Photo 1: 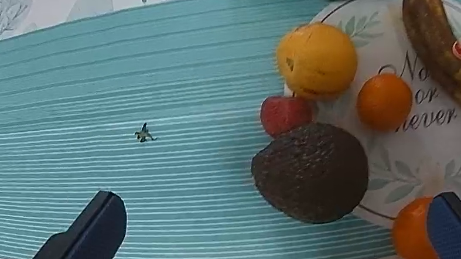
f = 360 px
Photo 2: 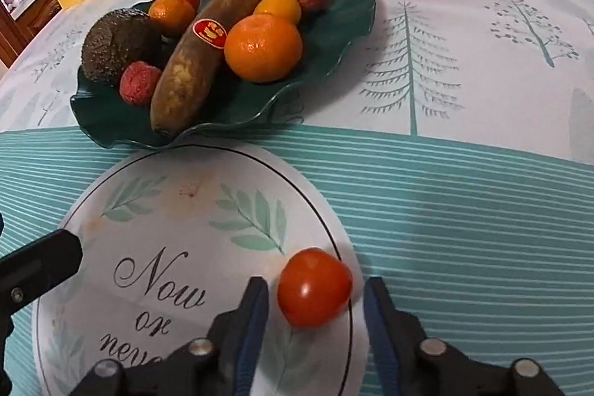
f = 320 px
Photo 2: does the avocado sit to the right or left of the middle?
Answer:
left
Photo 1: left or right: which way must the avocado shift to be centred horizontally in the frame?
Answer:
left
